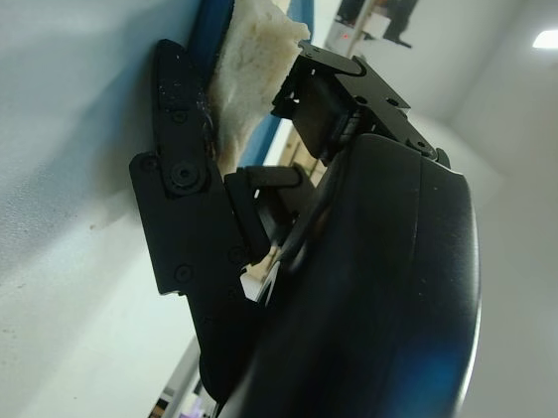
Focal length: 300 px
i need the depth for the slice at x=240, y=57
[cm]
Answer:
9.8cm
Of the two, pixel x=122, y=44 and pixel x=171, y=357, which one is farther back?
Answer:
pixel x=171, y=357
